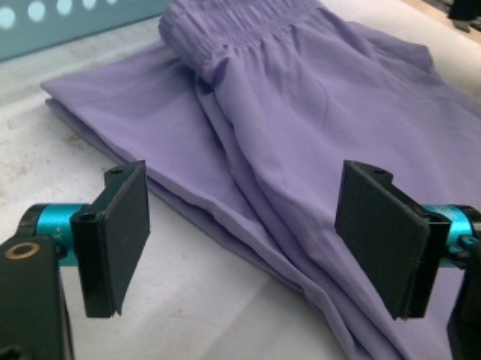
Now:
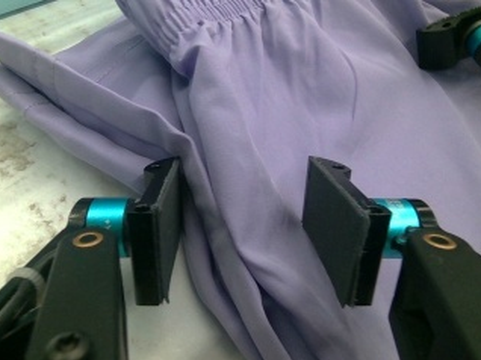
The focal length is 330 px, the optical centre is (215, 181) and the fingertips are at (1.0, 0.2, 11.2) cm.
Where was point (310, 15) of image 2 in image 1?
[293, 48]
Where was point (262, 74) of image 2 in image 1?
[264, 86]
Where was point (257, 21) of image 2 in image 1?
[258, 50]
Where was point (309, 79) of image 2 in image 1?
[294, 91]
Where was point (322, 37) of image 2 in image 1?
[302, 63]
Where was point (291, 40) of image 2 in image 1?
[281, 63]
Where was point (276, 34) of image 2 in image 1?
[271, 59]
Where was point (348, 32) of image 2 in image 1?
[320, 60]
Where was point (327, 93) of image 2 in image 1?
[307, 100]
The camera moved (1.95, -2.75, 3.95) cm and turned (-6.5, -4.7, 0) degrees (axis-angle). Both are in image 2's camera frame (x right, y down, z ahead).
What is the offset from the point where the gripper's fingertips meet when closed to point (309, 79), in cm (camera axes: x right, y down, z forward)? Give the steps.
In image 1: (294, 91)
Lens distortion: small
Corrected for the turn = (294, 91) rotated by (6.5, 4.7, 0) degrees = (327, 47)
Shift in y = 47 - 79 = -32 px
Pixels from centre = 47 - 181 = -134 px
Depth = (focal length * move down - pixels from centre * move ahead) / shift = (330 * (-2.75) - (-134) * 3.95) / (-32) = (-907.5 - (-529.3)) / (-32) = -378.2 / (-32) = 11.8 cm
Right of the camera = (x - centre x) * depth / focal length = (309 - 215) * 11.8 / 330 = 3.4 cm
Down from the camera = (y - centre y) * depth / focal length = (79 - 181) * 11.8 / 330 = -3.6 cm
From the fingertips = (right, down, depth) - fingertips = (3.4, -3.6, 11.8) - (1.0, 0.2, 11.2) = (2.4, -3.8, 0.6) cm
Between the fingers? no
